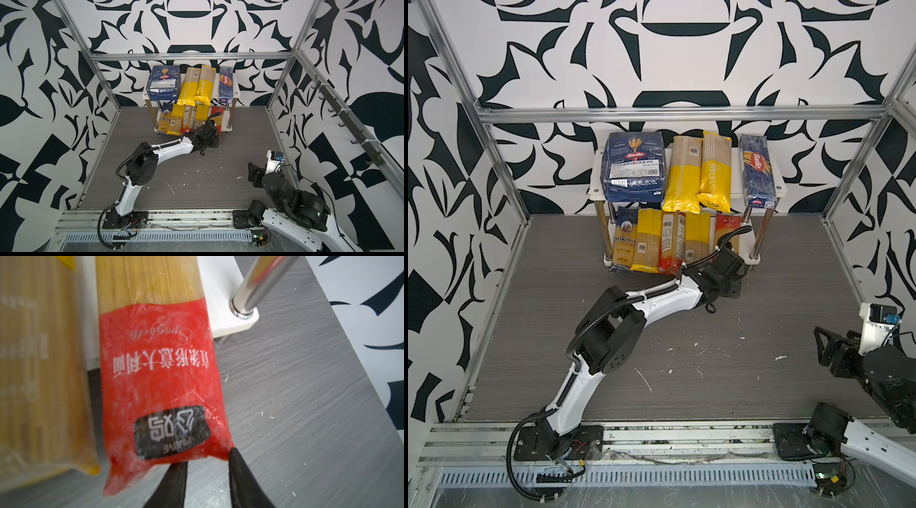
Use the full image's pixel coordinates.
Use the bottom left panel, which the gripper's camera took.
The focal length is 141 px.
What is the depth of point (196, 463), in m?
0.167
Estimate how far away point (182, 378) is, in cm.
8.0
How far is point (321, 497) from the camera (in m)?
0.206
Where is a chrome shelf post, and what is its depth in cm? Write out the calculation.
Pixel: (255, 284)
Opposite edges: (248, 271), (270, 289)
Size in the image = √((270 - 248)² + (289 - 271)²) = 28 px
Actual size ≈ 2.5 cm
Distance from the camera = focal length · actual size / size in the image = 141 · 2.5 / 28 = 12.6 cm
